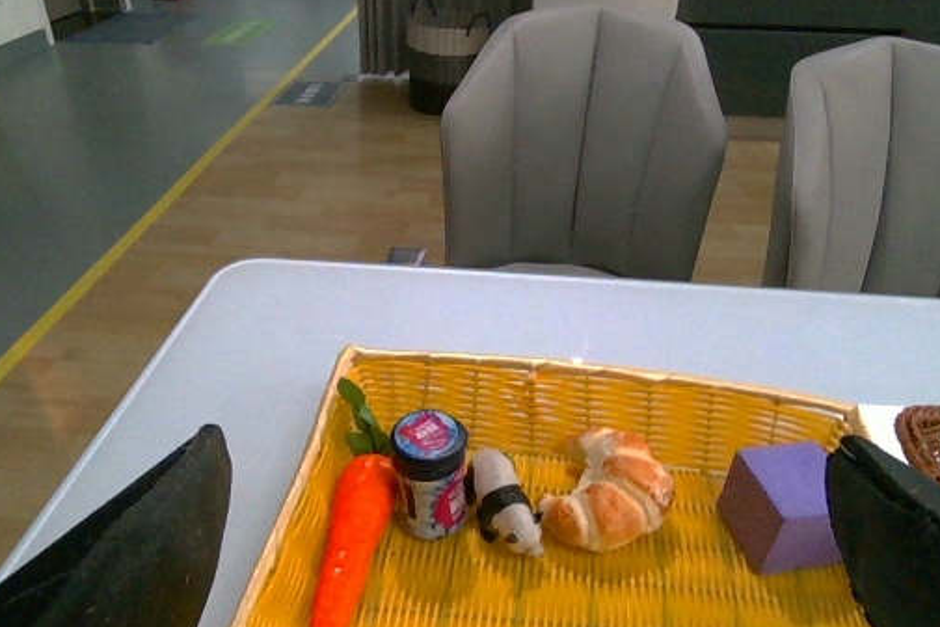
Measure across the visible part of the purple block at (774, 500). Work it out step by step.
Actual size ≈ 8.0 cm
Opposite edges: (767, 444), (784, 572)
Size in the image = √((784 - 767)² + (572 - 444)²) = 129 px
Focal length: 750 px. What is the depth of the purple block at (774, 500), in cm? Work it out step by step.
Distance from the camera = focal length · actual size / size in the image = 750 · 8.0 / 129 = 46.5 cm
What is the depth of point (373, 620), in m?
0.45
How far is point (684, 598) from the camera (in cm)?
46.2
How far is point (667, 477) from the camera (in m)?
0.49
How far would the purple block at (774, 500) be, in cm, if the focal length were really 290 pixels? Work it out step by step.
Distance from the camera = focal length · actual size / size in the image = 290 · 8.0 / 129 = 18.0 cm
